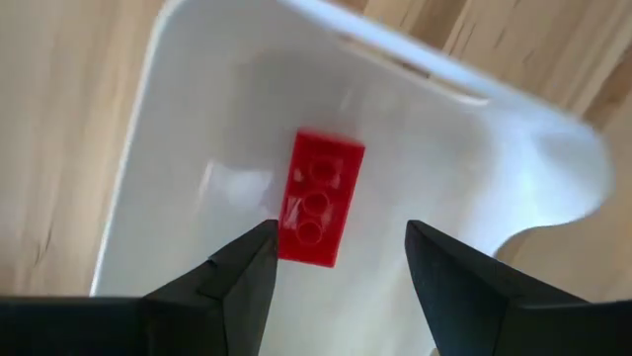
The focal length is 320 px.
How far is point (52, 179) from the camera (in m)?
0.173
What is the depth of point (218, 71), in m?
0.161
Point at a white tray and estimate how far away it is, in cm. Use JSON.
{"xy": [488, 167], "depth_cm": 16.8}
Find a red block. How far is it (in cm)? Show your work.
Location: (328, 154)
Edge pixels: (305, 262), (331, 134)
Size in pixels = sqrt((331 - 305)^2 + (262 - 134)^2) = 131 px
Physical size: about 6.3 cm
Distance = focal length * physical size / size in pixels = 320 * 6.3 / 131 = 15.4 cm
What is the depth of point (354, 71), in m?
0.164
